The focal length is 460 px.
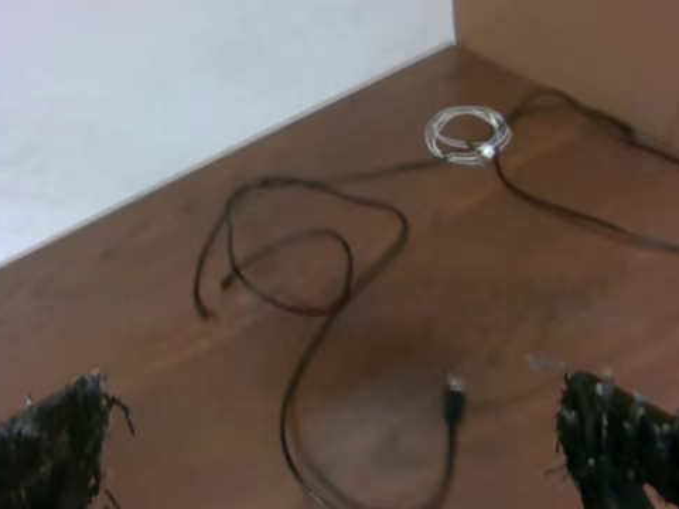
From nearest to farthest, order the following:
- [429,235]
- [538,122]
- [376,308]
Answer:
[376,308] → [429,235] → [538,122]

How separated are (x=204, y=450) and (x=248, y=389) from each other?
6.9 cm

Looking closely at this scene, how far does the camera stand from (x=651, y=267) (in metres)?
0.462

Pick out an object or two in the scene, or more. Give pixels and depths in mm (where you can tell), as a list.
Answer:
- small white coiled cable (467, 137)
- black cable (296, 269)
- wooden side wall (638, 57): 540 mm

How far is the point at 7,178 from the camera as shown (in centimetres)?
61.9

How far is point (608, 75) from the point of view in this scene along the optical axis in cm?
58.8

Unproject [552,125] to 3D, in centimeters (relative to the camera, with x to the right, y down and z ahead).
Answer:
(28.9, -17.6, 63.2)

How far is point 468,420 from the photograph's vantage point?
15.85 inches

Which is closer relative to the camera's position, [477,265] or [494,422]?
[494,422]

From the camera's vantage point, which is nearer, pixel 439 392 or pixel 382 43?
pixel 439 392

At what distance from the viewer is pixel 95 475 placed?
0.091m

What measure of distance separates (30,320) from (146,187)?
25.8 centimetres

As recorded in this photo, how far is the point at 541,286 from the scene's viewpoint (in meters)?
0.474

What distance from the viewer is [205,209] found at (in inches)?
26.43

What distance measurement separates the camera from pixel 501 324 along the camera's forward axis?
1.497 feet

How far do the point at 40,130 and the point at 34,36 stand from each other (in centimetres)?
12.3

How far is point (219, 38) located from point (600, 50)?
504mm

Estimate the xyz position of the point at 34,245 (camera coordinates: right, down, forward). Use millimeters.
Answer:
(-477, -14, 695)
